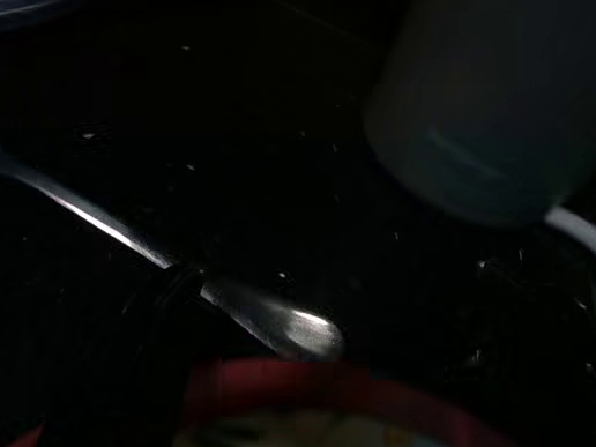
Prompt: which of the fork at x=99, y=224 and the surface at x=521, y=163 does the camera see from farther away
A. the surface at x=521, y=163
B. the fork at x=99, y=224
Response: A.

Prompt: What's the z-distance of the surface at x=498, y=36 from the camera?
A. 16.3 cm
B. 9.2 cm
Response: A.

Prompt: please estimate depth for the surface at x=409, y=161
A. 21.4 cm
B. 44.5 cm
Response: A.

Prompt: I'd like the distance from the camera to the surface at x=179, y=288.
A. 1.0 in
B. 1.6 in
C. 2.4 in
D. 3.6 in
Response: D.

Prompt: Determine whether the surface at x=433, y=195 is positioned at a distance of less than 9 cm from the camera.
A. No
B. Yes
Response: A.

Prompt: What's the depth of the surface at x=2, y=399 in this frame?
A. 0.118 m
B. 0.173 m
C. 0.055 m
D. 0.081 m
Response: A.

